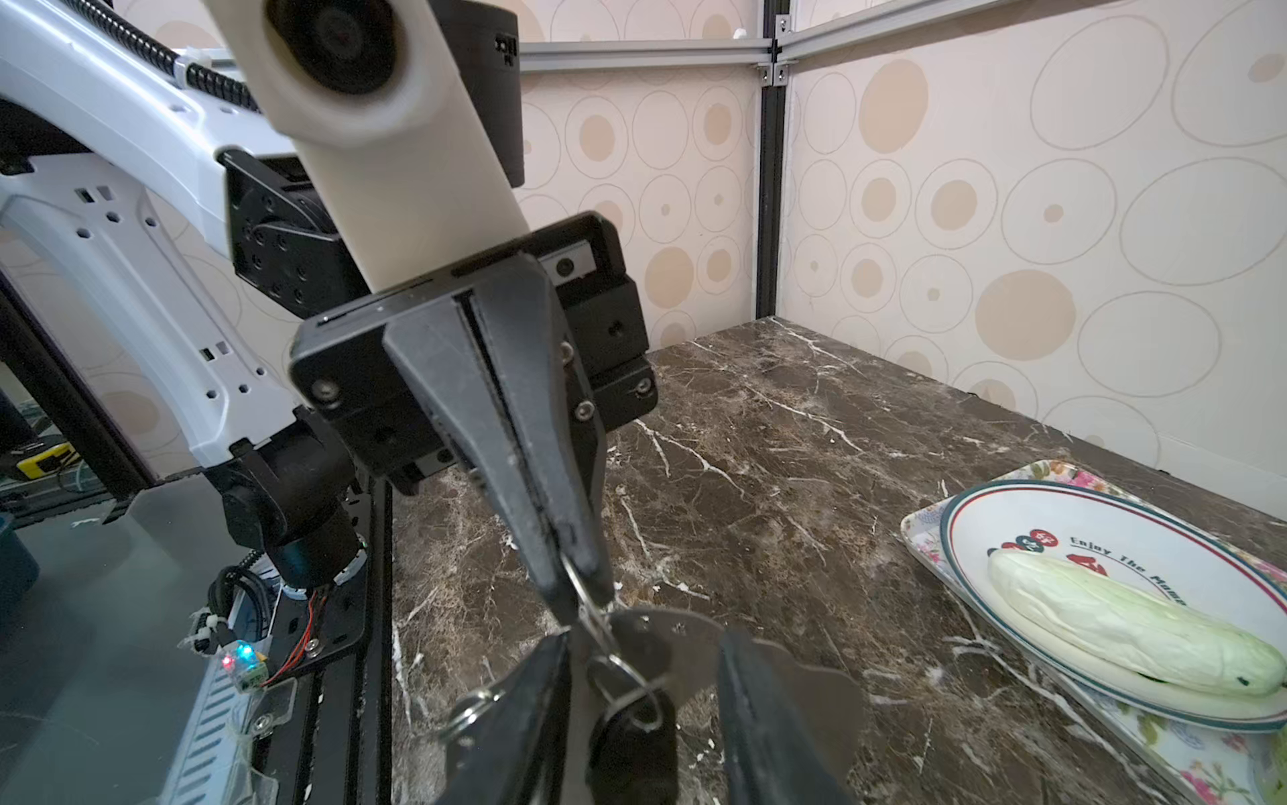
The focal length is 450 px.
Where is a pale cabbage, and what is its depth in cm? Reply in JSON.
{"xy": [1127, 627], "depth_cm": 27.2}
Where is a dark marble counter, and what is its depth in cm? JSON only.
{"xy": [767, 453], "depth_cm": 52.3}
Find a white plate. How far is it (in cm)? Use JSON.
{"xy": [1114, 526], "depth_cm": 36.9}
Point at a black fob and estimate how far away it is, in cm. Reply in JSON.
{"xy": [629, 746], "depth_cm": 8.8}
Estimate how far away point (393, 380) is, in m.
0.129
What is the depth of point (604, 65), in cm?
62.8
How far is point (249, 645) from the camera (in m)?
0.343
